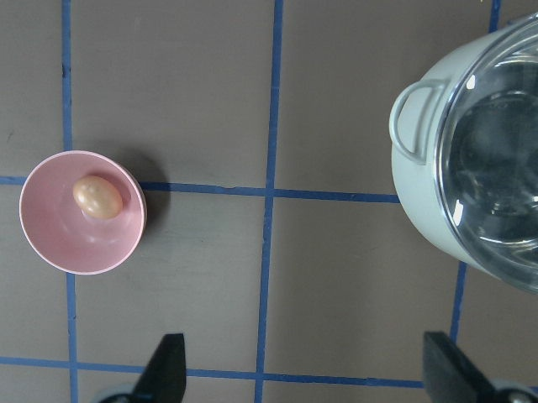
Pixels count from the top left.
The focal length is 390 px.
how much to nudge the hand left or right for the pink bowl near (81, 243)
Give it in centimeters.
Left: 23 cm.
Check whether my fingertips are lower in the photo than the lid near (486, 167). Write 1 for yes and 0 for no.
1.
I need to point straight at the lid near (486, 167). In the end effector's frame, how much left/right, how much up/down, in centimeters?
Right: 22 cm / up: 7 cm.
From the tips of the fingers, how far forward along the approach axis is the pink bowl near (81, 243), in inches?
11 in.
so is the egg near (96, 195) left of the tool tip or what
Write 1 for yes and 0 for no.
1
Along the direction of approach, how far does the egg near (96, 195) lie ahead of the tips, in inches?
11 in.
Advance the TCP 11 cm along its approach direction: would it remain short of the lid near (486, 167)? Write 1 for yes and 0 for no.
1
